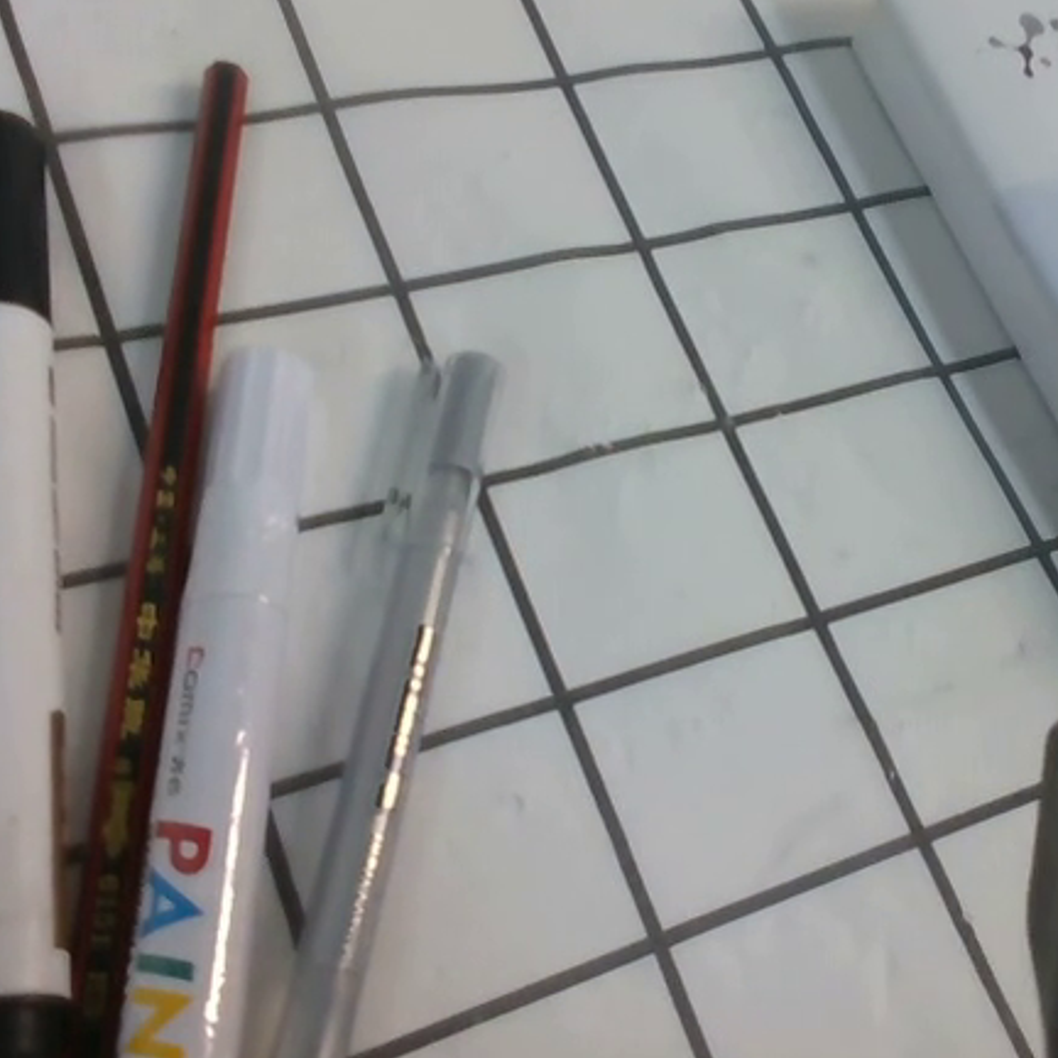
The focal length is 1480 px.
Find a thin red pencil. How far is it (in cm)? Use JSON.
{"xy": [160, 549], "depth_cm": 21.7}
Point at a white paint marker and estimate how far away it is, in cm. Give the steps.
Position in the image: (187, 988)
Endpoints: (166, 714), (268, 727)
Size in the image = √((268 - 166)² + (727 - 714)²) = 103 px
Actual size ≈ 1.3 cm
Distance = focal length × actual size / size in the image = 1480 × 1.3 / 103 = 18.7 cm
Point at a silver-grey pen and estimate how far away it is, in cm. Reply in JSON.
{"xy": [356, 860], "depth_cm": 20.5}
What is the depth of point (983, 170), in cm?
28.4
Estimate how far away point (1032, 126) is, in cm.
29.1
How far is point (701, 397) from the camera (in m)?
0.262
